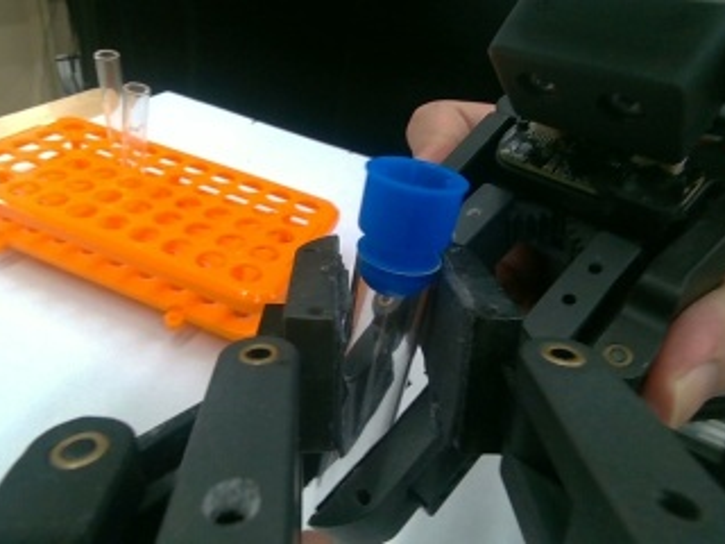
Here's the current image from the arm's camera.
Prompt: how long the blue cap in real life
Response: Maybe 2.5 centimeters.

Prompt: What's the blue cap's width?
Response: Somewhere near 1.7 centimeters.

Prompt: Tell me how far into the scene the blue cap sits, measured from the camera.
Response: Roughly 8.0 centimeters from the viewpoint.

Prompt: How far into the scene is the orange rack, counting from the camera?
Response: Approximately 29.8 centimeters.

